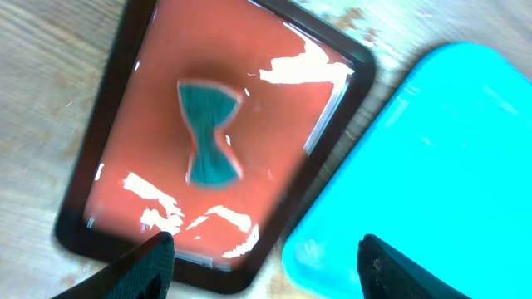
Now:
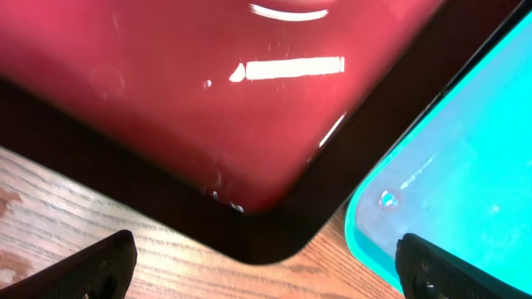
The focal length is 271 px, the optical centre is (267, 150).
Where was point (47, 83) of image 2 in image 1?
[123, 229]
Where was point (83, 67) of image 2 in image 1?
[136, 220]
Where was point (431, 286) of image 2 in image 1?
on the gripper
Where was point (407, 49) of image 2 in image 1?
[292, 175]
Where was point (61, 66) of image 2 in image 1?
[127, 221]
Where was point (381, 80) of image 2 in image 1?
[282, 192]
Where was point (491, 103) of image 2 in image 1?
[362, 185]
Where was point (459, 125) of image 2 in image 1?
[345, 201]
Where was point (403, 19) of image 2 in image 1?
[285, 162]
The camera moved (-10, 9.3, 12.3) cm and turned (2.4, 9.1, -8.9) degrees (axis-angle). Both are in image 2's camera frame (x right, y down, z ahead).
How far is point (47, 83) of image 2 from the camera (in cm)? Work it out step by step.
In image 1: (123, 229)
Lens distortion: small
Corrected for the turn = (123, 229) rotated by (-2.4, -9.1, 8.9) degrees = (47, 221)
Disparity in y = 221 - 83 = 138 px
Pixels from centre = 221 - 150 = 71 px
Depth = (focal length · move down - pixels from centre · move ahead) / disparity = (271 · 9.3 - 71 · 12.3) / 138 = (2520.3 - 873.3) / 138 = 1647 / 138 = 11.9 cm
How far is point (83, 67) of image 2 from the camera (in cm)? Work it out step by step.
In image 1: (136, 220)
Lens distortion: small
Corrected for the turn = (136, 220) rotated by (-2.4, -9.1, 8.9) degrees = (64, 213)
Disparity in y = 213 - 67 = 146 px
Pixels from centre = 213 - 150 = 63 px
Depth = (focal length · move down - pixels from centre · move ahead) / disparity = (271 · 9.3 - 63 · 12.3) / 146 = (2520.3 - 774.9) / 146 = 1745.4 / 146 = 12.0 cm
